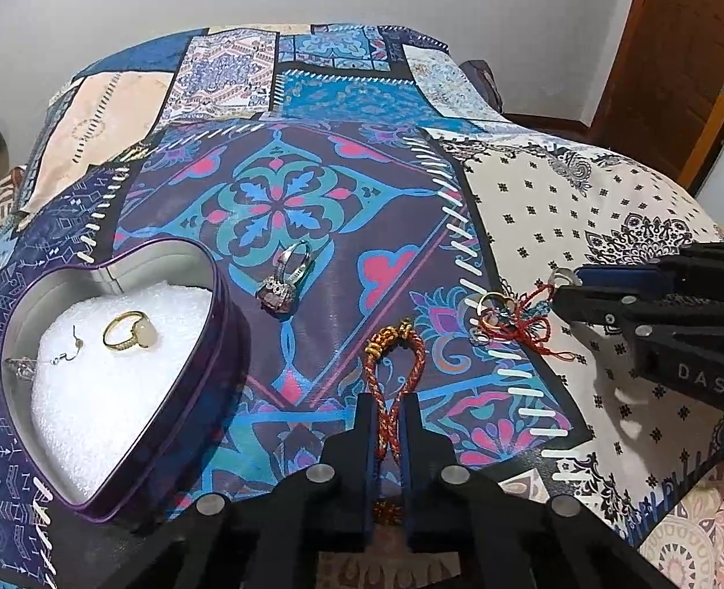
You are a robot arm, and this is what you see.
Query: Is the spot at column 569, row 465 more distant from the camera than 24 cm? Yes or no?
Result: no
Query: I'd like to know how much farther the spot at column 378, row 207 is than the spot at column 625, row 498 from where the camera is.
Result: 7.8 cm
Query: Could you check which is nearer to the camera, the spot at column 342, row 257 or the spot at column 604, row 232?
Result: the spot at column 342, row 257
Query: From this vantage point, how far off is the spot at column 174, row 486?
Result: 8.8 cm
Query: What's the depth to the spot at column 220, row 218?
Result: 16.6 cm
